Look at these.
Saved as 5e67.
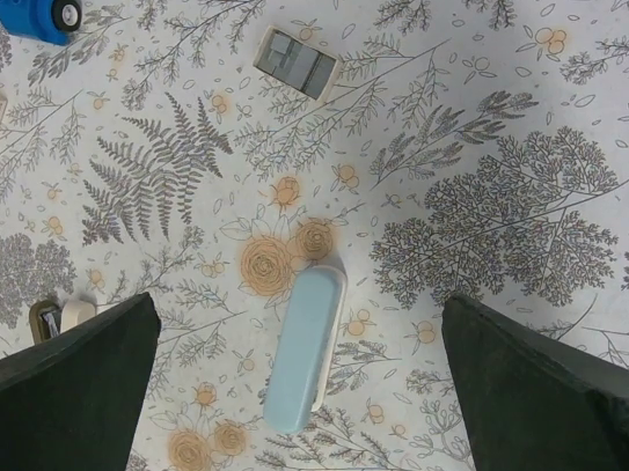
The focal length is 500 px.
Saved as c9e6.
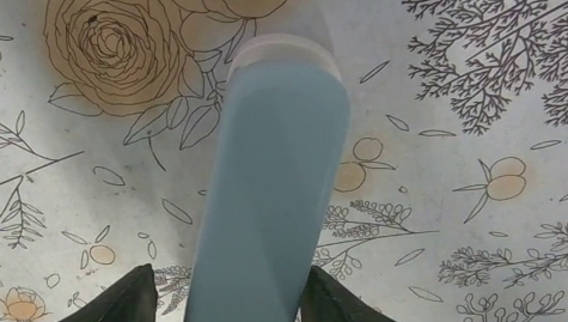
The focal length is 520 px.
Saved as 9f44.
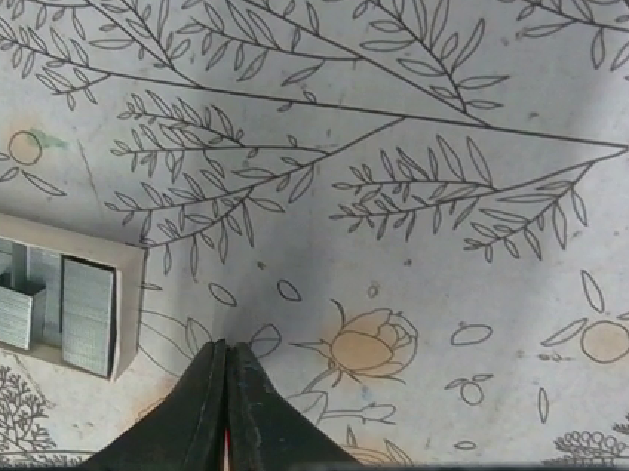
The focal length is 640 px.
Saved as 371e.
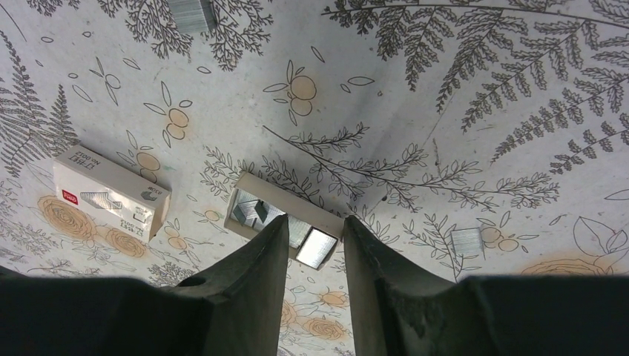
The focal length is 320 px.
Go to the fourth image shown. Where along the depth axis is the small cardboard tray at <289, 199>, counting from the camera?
~0.15 metres
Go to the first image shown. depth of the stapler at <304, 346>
~0.31 metres
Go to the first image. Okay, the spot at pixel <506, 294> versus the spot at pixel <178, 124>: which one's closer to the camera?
the spot at pixel <506, 294>
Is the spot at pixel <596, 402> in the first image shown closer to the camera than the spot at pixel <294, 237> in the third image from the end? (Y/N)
Y
